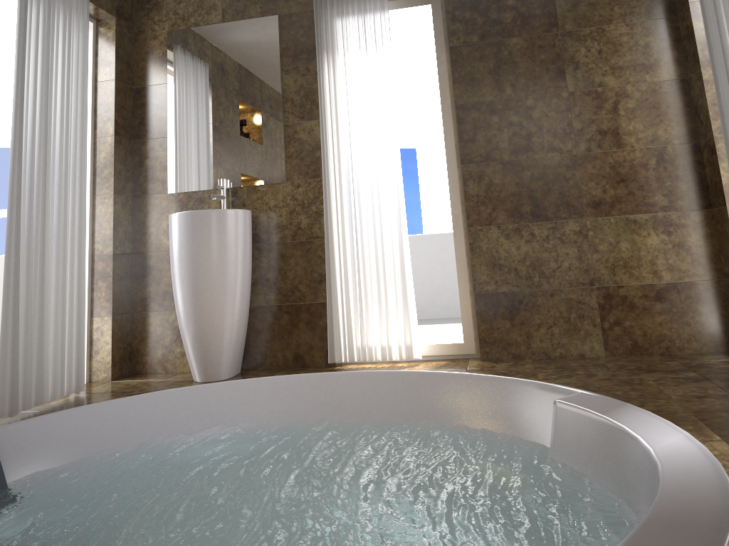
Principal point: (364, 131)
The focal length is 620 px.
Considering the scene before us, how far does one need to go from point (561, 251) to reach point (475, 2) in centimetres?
152

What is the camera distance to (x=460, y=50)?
364 centimetres

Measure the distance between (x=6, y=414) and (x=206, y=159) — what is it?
167cm

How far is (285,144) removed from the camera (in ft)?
12.3

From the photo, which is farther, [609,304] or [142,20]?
[142,20]

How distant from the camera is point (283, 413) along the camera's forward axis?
2045mm

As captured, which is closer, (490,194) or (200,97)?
(490,194)

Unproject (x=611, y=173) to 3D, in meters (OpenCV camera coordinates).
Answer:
(1.34, 0.23, 3.34)

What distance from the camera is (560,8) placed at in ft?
11.7

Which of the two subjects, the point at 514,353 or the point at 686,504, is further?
the point at 514,353

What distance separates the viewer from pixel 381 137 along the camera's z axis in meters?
3.63

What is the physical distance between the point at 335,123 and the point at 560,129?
1.29 metres

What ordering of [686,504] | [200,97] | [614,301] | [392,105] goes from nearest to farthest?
[686,504], [614,301], [392,105], [200,97]

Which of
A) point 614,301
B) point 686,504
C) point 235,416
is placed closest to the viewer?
point 686,504

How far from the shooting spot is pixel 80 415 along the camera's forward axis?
1.84 metres

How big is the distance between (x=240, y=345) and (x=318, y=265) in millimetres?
606

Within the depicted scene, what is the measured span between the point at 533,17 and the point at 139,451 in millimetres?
2915

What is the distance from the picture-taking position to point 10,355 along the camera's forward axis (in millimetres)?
2734

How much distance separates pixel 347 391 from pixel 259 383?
0.30 m

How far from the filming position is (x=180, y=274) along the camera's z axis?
10.8ft

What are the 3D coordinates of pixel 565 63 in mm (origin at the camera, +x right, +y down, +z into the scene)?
(1144, -388, 3500)

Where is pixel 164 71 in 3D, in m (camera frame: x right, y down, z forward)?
(-1.30, -0.39, 4.01)

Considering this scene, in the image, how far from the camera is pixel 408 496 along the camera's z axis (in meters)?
1.33
